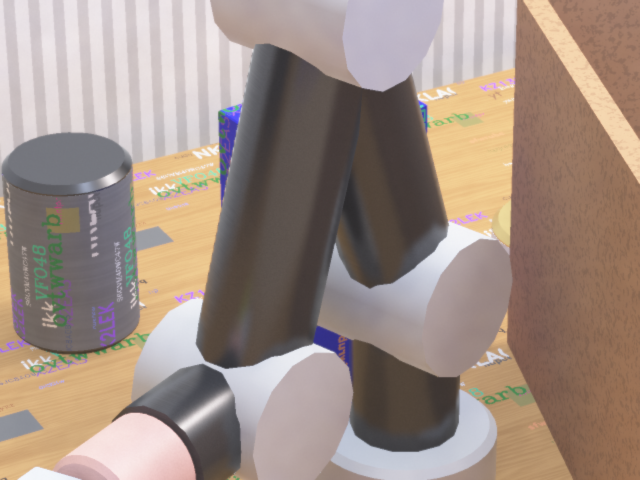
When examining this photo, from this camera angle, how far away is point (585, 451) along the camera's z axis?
1.348 metres

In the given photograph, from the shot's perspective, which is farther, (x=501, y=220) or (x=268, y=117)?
(x=501, y=220)

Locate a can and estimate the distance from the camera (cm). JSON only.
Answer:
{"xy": [71, 242], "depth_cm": 145.6}

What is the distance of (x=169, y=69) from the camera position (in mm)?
1731

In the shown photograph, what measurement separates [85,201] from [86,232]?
20 millimetres

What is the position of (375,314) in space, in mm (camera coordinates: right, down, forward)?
(28, 37, 1293)

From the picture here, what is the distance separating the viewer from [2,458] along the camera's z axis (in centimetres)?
140.2

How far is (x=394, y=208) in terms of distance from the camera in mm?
1254

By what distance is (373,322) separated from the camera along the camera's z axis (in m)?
1.297

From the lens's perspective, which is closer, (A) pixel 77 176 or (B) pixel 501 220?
(A) pixel 77 176

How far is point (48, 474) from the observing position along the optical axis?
119.4 cm

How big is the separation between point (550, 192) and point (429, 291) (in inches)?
5.00

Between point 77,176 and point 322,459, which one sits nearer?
point 322,459

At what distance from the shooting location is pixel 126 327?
4.926 feet

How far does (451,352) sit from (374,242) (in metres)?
0.076

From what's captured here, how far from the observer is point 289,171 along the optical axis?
1.204 meters

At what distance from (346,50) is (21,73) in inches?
22.07

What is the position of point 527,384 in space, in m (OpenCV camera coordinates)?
(0.117, 0.081, 1.462)
